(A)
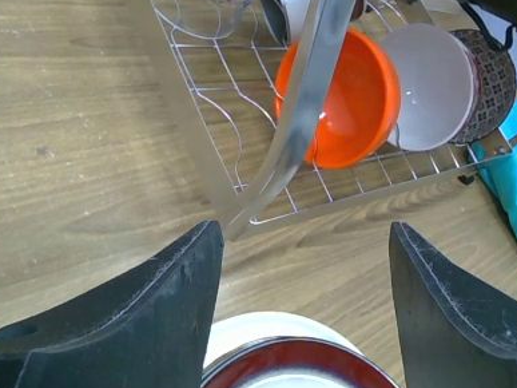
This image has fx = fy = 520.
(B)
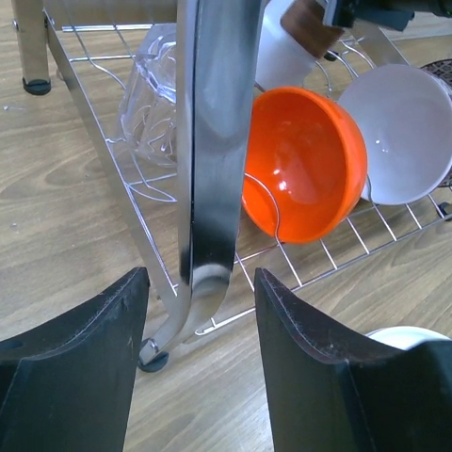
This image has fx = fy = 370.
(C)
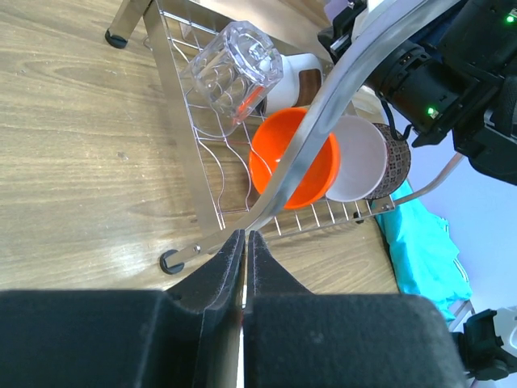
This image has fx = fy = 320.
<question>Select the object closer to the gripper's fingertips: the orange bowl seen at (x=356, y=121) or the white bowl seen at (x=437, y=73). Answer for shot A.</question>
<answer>the orange bowl</answer>
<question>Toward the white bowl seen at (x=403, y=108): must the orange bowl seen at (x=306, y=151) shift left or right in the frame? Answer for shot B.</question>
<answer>right</answer>
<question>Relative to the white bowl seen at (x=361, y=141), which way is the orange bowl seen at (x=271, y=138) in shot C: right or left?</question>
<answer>left</answer>
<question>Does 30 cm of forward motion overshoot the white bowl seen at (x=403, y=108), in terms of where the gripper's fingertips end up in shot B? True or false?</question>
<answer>true</answer>
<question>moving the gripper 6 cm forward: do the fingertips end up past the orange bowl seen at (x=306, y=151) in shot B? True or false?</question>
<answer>false</answer>
